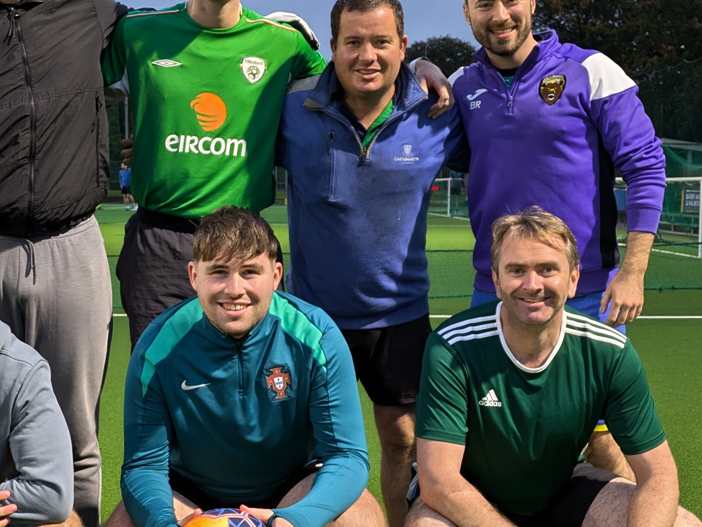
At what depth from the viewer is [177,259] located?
3.62 m

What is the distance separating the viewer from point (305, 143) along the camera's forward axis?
3.61 metres

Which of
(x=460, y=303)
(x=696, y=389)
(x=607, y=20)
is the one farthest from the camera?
(x=607, y=20)

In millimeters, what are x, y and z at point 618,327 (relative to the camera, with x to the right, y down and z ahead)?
(924, 222, 3873)

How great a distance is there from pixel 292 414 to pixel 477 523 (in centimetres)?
59

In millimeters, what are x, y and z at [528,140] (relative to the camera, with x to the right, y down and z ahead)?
(575, -401, 3614)

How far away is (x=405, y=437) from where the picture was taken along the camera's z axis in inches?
146

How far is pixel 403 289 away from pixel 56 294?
1124 mm

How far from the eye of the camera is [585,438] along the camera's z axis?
315cm

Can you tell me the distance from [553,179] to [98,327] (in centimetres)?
157

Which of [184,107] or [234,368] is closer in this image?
[234,368]

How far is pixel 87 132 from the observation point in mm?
3525

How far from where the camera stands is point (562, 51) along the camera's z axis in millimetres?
3689

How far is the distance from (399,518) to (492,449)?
715mm

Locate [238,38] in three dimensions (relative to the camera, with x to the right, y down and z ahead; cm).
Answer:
(-38, -77, 370)

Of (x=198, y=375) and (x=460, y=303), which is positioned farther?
(x=460, y=303)

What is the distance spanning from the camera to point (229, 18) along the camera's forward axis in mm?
3679

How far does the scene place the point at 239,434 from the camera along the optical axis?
3082 millimetres

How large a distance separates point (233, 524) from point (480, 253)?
1.41 metres

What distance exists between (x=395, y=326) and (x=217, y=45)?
111 centimetres

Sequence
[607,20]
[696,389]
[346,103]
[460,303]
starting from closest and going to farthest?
[346,103], [696,389], [460,303], [607,20]

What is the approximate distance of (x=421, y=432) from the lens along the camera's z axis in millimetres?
3087

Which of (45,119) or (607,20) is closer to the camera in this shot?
(45,119)
